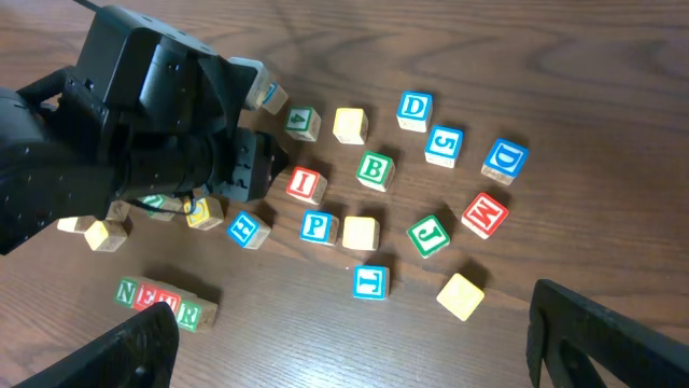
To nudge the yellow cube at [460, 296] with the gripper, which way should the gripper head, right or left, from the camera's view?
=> Right.
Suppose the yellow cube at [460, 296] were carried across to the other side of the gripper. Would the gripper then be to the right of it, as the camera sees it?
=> Yes.
